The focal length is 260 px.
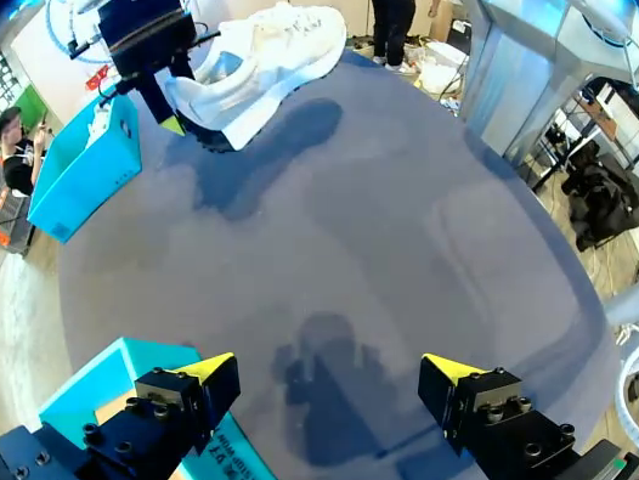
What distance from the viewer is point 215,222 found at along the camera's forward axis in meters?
0.381

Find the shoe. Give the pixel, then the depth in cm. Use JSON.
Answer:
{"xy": [265, 55], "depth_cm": 23.2}

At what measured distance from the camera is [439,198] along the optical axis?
0.375 metres

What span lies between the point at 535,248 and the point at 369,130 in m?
0.369

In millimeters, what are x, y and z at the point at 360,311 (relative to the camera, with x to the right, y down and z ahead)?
(51, 90, 311)

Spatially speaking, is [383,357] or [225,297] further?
[225,297]

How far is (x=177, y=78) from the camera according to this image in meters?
0.194

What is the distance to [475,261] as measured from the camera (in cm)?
32.8

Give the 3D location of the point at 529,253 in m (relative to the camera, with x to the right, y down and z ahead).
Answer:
(0.350, 0.014, 0.326)

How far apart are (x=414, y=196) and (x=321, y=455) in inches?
15.42

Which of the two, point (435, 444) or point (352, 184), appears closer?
point (435, 444)

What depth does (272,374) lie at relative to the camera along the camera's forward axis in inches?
11.16

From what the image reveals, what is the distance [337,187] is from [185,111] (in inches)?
9.71

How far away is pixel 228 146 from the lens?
0.279 meters

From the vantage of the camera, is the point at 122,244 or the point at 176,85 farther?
the point at 122,244

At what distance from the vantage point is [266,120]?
0.943 feet

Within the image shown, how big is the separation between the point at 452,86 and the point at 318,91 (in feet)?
6.102

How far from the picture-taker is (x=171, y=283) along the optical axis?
34.2 centimetres
